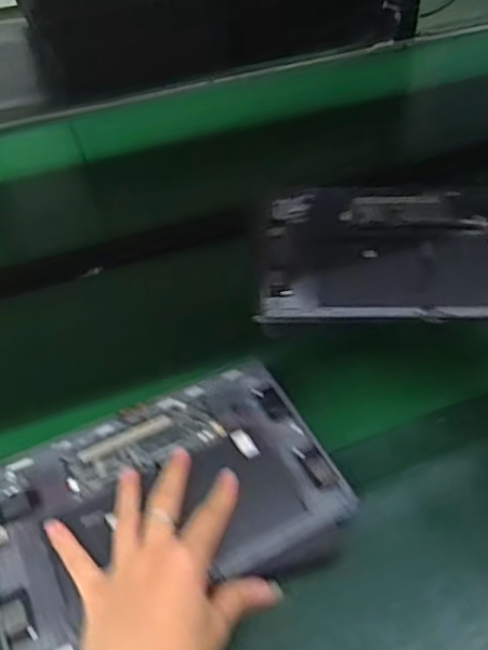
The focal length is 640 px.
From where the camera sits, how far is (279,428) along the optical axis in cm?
51.2

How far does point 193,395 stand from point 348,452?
0.489ft

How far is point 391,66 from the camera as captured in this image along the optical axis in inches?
36.11

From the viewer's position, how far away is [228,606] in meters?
0.414

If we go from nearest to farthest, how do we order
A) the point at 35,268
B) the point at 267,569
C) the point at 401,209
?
the point at 267,569
the point at 401,209
the point at 35,268

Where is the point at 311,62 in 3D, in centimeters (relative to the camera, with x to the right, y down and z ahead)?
(9.9, -38.5, 93.1)

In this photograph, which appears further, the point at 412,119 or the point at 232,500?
the point at 412,119

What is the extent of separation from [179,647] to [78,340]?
0.399 metres

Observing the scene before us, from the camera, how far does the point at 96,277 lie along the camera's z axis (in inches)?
27.21

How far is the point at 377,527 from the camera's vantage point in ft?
1.546

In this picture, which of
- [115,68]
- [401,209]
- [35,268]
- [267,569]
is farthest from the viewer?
[115,68]

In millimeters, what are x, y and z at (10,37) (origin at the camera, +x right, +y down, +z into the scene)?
(-385, -476, 1073)

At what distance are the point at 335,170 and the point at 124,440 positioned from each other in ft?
2.067

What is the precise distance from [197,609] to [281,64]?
0.779m

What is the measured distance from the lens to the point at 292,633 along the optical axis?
0.427 m

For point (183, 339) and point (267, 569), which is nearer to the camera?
point (267, 569)

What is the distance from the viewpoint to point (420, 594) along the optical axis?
1.469 ft

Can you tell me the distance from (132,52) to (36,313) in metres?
0.428

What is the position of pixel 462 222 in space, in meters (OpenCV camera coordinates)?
(0.184, -0.086, 0.528)

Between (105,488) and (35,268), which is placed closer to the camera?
(105,488)

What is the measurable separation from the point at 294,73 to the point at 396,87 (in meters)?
0.151

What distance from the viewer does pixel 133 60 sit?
904 millimetres

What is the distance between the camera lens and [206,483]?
0.481 meters
